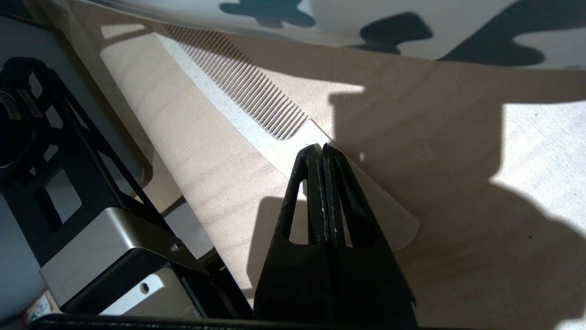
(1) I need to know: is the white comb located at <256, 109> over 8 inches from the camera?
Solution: No
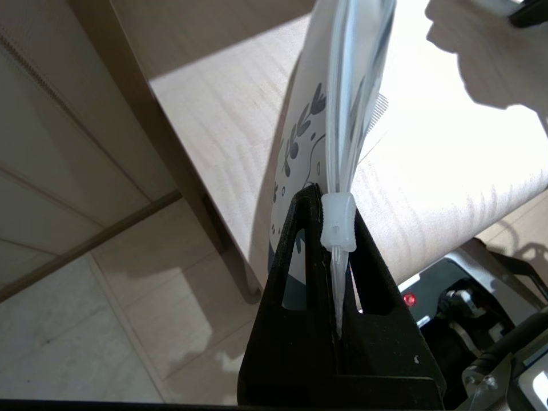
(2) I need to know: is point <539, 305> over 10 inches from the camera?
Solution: Yes
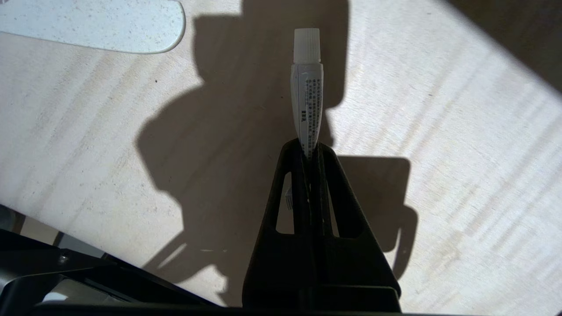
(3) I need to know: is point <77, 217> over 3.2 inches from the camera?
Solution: Yes
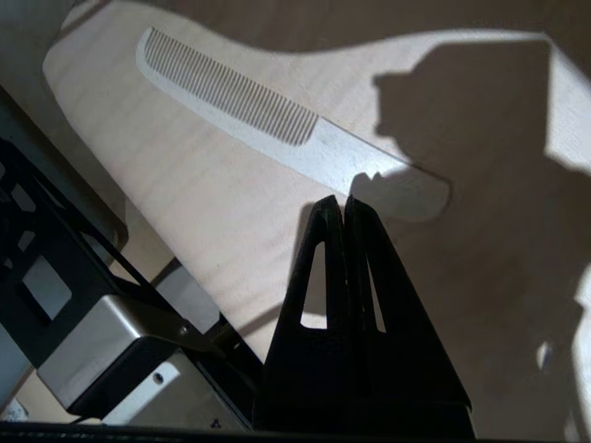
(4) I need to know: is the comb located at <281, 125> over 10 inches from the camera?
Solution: No
